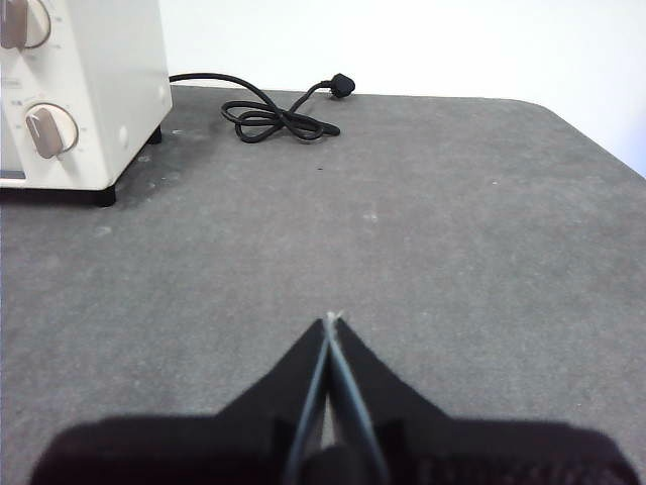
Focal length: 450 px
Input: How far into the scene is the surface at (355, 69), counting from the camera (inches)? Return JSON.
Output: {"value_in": 28.1}
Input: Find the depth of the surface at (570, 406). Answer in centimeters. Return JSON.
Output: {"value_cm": 25.8}
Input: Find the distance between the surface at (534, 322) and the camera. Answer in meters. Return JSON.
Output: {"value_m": 0.314}
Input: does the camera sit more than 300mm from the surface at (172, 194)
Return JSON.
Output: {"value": true}
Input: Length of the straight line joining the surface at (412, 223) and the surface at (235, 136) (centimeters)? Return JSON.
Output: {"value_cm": 26.5}
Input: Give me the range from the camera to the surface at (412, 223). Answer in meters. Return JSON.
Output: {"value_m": 0.413}
